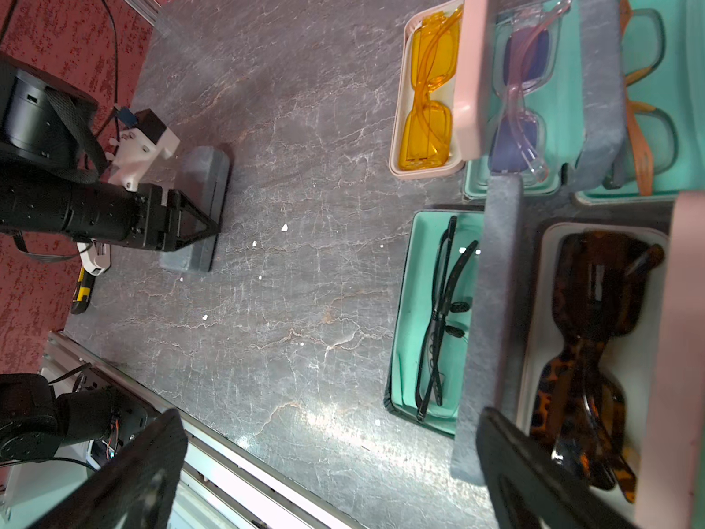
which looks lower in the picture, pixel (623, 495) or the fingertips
pixel (623, 495)
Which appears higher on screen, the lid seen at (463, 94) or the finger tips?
the lid seen at (463, 94)
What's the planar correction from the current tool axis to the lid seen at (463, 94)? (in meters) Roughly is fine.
right 0.09 and up 0.09
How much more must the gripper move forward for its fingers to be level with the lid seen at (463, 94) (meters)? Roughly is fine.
0.15
